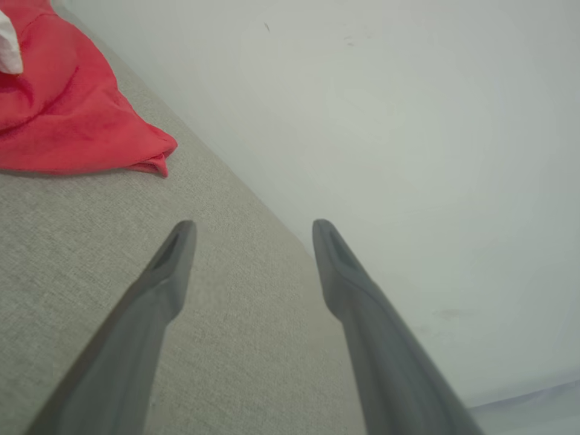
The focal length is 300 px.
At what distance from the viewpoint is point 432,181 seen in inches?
25.15

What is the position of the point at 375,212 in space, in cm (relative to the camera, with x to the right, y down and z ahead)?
(18.9, -1.0, 68.1)

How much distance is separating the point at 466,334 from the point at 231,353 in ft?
2.87

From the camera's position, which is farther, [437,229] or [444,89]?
[437,229]

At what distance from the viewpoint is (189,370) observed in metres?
0.21

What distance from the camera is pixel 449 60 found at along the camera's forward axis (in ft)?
1.70

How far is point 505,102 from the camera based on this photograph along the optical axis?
1.820ft

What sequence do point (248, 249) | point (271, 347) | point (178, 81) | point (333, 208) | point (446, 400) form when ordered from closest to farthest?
point (446, 400), point (271, 347), point (248, 249), point (178, 81), point (333, 208)

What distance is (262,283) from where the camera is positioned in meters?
0.34

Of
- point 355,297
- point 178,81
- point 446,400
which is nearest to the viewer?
point 446,400

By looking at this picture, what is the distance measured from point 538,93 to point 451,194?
0.23m

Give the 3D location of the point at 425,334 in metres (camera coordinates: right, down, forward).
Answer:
(0.388, 0.337, 0.889)

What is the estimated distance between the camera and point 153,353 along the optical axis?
6.9cm

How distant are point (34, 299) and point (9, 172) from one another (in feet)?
0.29

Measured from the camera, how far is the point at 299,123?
577mm

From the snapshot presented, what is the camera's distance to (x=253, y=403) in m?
0.24

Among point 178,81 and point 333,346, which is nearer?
point 333,346

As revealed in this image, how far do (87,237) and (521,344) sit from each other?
114.9 cm

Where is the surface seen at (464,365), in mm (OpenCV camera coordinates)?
(546, 463, 968)

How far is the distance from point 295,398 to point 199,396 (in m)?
0.11

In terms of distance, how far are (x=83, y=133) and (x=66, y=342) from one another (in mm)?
148

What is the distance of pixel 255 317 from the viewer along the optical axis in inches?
11.62

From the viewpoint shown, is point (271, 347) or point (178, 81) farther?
point (178, 81)
